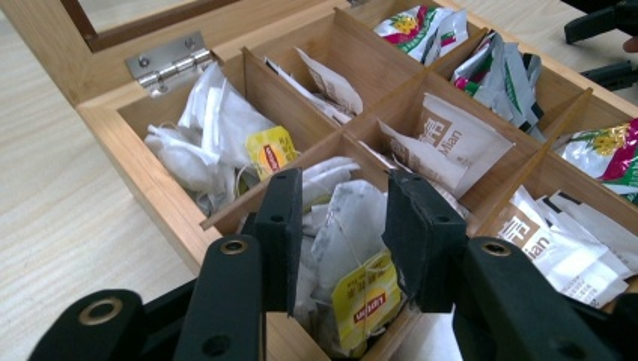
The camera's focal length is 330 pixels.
Find which of the yellow tag seen at (364, 301) and the metal hinge seen at (170, 62) lies farther from the camera.
the metal hinge

Find which of the white tea bag seen at (342, 232) and the tea box seen at (97, 77) lies farther from the camera.
the tea box

Find which of pixel (402, 62) and pixel (399, 309) lies farther from the camera.
pixel (402, 62)

Find which of pixel (209, 208) and pixel (285, 127) lies farther from the camera.
pixel (285, 127)

Find which of pixel (525, 97) and pixel (300, 53) lies farther from the camera.
pixel (300, 53)

distance camera pixel (327, 321)
I need it in mm.
111 millimeters

